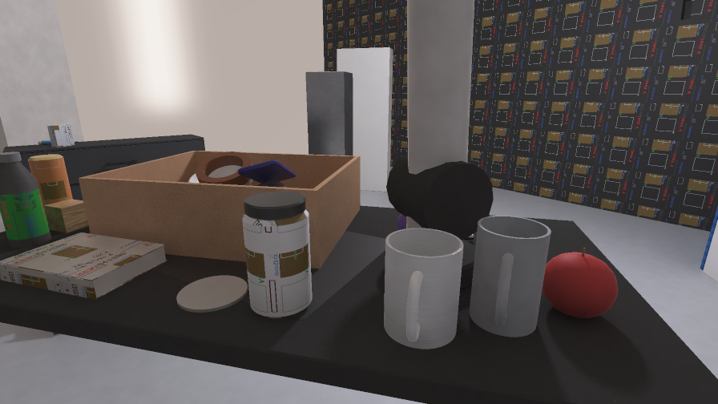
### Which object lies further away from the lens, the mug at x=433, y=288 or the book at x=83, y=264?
book

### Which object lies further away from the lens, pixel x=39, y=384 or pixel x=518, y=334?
pixel x=39, y=384

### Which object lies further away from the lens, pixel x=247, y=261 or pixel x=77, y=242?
pixel x=77, y=242

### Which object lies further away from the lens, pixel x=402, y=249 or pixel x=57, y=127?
pixel x=57, y=127

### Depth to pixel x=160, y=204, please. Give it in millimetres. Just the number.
578

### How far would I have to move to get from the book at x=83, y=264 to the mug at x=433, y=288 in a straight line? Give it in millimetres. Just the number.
468

